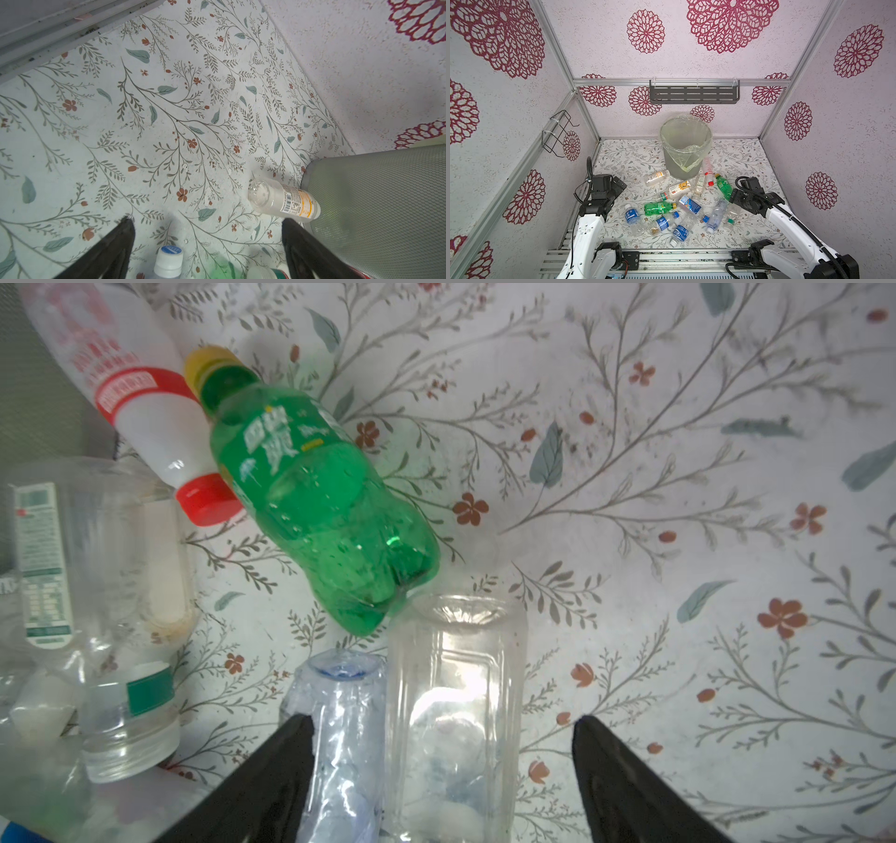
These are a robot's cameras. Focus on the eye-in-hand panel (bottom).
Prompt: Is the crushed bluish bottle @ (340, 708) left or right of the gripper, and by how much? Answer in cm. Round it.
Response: 5 left

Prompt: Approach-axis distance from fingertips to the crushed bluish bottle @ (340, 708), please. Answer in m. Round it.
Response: 0.04

